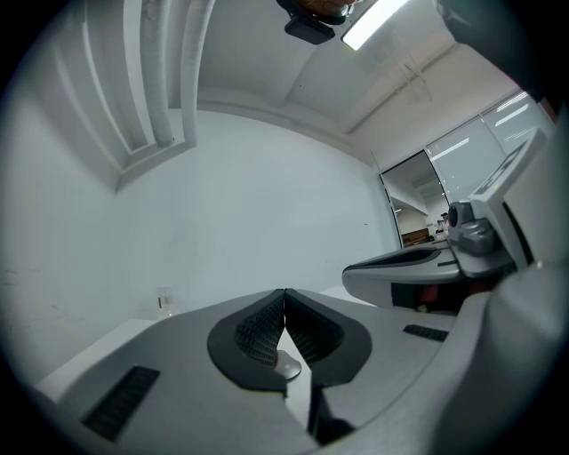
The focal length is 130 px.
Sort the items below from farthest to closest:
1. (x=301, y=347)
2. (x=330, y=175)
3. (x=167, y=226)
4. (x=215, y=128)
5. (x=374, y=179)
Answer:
(x=374, y=179)
(x=330, y=175)
(x=215, y=128)
(x=167, y=226)
(x=301, y=347)

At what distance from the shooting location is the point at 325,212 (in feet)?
4.226

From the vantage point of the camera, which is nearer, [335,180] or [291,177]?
[291,177]

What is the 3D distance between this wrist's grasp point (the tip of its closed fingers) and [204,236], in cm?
83.4

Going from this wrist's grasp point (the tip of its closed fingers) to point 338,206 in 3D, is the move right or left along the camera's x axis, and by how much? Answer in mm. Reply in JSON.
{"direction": "right", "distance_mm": 570}

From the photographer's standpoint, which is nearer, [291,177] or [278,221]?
[278,221]

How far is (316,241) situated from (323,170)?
86.3 cm

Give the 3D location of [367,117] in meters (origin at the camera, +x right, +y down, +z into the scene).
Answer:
(1.731, -2.287, 2.104)

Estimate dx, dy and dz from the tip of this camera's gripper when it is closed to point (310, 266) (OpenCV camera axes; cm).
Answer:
(19.7, 27.4, 94.3)

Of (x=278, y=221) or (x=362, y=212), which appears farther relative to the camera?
(x=362, y=212)

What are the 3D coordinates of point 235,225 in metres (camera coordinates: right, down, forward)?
(-0.339, -0.004, 0.873)

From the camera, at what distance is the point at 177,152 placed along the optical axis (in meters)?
0.789

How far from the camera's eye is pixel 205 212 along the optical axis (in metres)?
0.805

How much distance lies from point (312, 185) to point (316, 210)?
0.271 m

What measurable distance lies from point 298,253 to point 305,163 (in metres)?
0.959

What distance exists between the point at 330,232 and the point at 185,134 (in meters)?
1.475

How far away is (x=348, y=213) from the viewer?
1455mm

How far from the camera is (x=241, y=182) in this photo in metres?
0.971

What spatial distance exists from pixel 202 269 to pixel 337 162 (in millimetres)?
1911

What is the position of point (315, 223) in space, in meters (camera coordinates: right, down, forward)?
(0.268, -0.022, 1.190)

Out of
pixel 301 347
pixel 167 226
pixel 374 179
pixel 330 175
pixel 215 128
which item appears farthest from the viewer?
pixel 374 179

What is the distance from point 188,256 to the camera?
69.6 cm

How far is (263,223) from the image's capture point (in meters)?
0.970

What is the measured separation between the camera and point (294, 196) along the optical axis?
1164 mm

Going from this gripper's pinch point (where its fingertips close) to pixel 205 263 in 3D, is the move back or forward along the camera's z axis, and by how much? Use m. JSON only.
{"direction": "forward", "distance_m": 0.621}

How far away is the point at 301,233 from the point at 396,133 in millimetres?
2786

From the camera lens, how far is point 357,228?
1.471m
